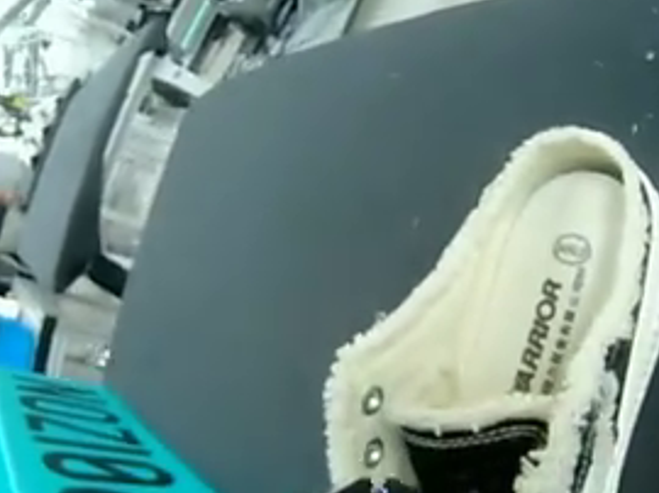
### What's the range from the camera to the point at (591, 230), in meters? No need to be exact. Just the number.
0.18

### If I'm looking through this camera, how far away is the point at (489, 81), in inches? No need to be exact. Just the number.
11

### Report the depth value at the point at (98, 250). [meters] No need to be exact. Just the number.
1.13

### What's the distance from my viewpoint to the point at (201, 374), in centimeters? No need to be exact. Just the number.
41

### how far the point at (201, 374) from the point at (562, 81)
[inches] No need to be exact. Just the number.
13

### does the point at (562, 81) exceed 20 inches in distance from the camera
No.

